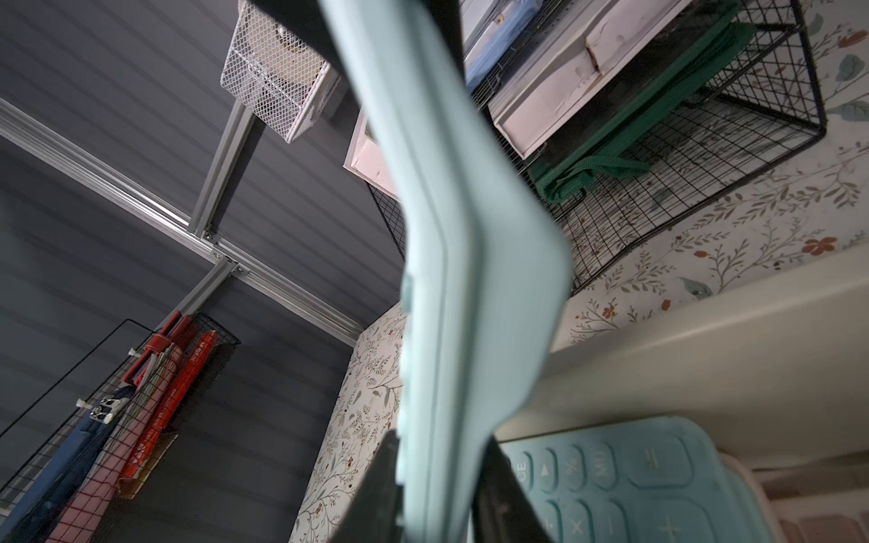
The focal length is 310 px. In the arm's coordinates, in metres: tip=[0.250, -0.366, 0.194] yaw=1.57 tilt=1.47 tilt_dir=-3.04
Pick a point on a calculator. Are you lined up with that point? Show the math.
Calculator: at (635, 481)
Where the gripper would land if lowered straight down: (576, 517)
Error right in the image ≈ 0.028 m
Error up in the image ≈ 0.004 m
Image right, in the arm's axes = (cos(yaw), sin(yaw)) = (cos(1.57), sin(1.57)) = (0.001, 1.000)
Image up, in the arm's axes = (-sin(yaw), cos(yaw)) = (-1.000, 0.001)
Move = error right × image right + error up × image up = 0.028 × (0.001, 1.000) + 0.004 × (-1.000, 0.001) = (-0.004, 0.028) m
Target = tip + move = (0.250, -0.366) + (-0.004, 0.028) = (0.246, -0.338) m
Distance to move = √((-0.004)² + 0.028²) = 0.028 m
Lined up (within 0.02 m)? 0.028 ≥ 0.02, so no
